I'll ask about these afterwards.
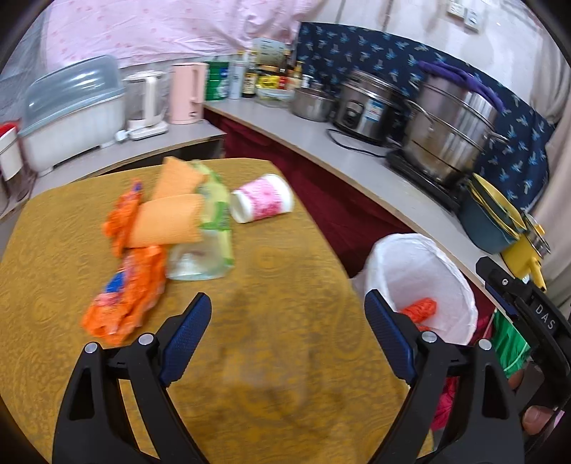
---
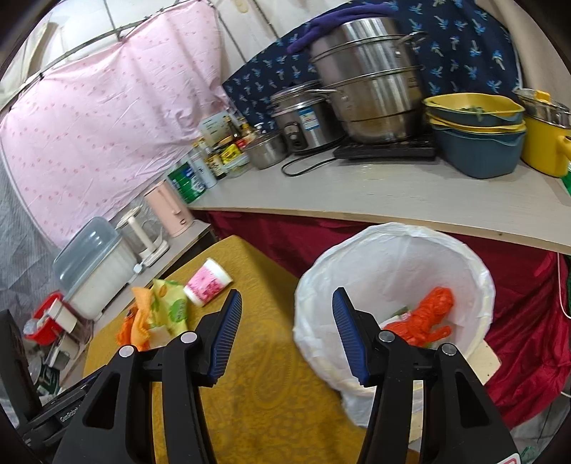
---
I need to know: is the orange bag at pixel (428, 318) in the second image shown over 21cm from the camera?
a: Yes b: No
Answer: a
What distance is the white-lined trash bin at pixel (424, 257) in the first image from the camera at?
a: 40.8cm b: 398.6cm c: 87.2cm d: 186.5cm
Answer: a
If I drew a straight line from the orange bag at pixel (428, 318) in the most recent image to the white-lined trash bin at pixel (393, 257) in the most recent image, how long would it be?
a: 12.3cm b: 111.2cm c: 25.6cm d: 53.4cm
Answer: a
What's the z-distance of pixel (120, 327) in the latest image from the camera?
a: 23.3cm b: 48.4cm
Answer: b
